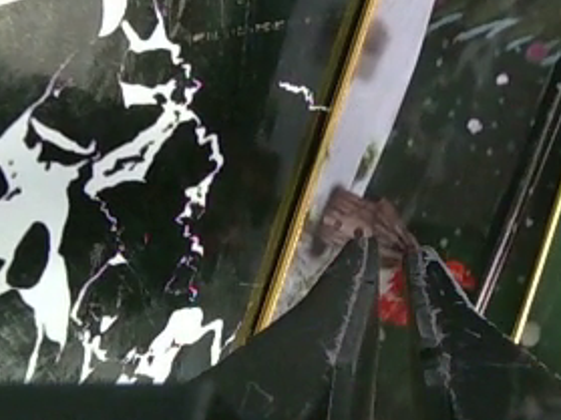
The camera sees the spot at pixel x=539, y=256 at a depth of 14.0 cm.
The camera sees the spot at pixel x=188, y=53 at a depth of 11.9 cm.
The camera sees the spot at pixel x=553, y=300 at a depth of 14.1 cm.
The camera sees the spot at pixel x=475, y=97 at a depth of 14.5 cm.
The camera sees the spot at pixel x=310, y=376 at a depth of 8.3 cm.
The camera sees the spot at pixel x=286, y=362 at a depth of 8.7 cm.
